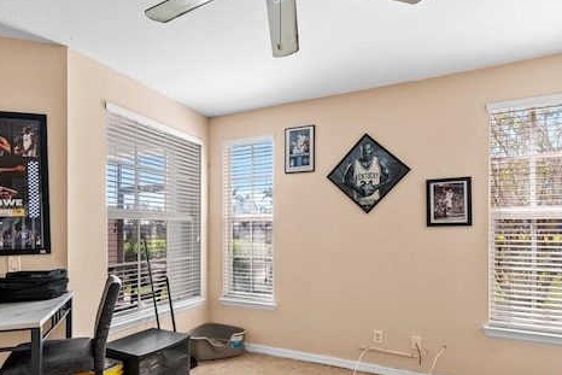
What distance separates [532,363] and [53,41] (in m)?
4.17

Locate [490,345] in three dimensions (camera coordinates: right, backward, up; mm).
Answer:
(1618, -2855, -1243)

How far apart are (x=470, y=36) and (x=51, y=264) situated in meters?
3.28

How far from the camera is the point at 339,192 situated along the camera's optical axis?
3444mm

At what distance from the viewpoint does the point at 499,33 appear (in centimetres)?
254

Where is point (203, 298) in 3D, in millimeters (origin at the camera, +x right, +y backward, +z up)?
(-881, -3787, -1249)

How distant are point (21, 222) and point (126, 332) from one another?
123 centimetres

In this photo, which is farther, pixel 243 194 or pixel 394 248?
pixel 243 194

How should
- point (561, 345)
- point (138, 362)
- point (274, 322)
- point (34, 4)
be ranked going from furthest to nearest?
point (274, 322), point (561, 345), point (138, 362), point (34, 4)

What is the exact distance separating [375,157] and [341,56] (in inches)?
39.3

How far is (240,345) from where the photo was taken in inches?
139

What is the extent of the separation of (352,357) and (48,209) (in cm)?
286

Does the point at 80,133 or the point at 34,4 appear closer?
the point at 34,4

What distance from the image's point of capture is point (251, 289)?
376 cm

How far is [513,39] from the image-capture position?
8.61 feet

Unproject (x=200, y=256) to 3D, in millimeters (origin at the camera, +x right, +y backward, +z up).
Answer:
(-912, -3827, -777)

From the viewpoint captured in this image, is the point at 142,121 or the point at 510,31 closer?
the point at 510,31

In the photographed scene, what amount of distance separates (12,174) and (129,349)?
1.48m

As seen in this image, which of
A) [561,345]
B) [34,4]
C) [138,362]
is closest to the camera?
[34,4]

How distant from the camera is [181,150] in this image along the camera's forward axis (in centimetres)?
365

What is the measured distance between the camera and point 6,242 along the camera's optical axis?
216 cm

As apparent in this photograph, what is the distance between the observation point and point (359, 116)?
11.2 feet

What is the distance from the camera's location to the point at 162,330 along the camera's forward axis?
2833mm
